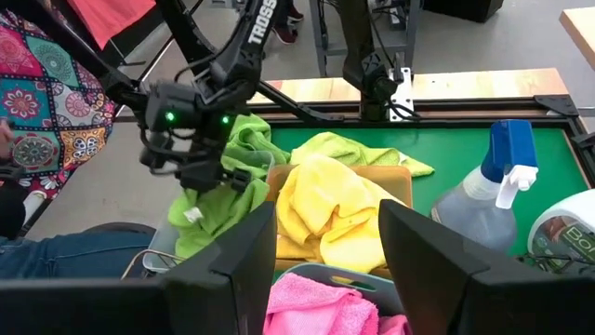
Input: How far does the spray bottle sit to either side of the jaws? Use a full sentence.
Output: With respect to the gripper tips, the lateral displacement of the spray bottle is 211 mm right.
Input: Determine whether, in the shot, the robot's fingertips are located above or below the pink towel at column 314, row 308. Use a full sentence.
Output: In the shot, the robot's fingertips are above the pink towel at column 314, row 308.
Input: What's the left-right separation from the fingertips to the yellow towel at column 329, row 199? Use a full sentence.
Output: The horizontal offset in the image from the tool tip to the yellow towel at column 329, row 199 is 40 mm right.
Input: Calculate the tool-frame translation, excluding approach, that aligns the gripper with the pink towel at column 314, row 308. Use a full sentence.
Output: In the tool frame, pointing the fingers straight at the pink towel at column 314, row 308 calls for a shift of 10 mm right and 218 mm down.
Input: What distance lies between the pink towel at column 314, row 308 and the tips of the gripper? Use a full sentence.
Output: From the fingertips, the distance to the pink towel at column 314, row 308 comes to 280 mm.
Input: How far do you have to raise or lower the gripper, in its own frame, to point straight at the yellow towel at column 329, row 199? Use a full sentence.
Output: The gripper's vertical error to the yellow towel at column 329, row 199, expressed in its own frame, is 154 mm down.
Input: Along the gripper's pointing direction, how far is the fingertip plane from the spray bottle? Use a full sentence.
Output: The fingertips would come level with the spray bottle after a forward move of 243 mm.
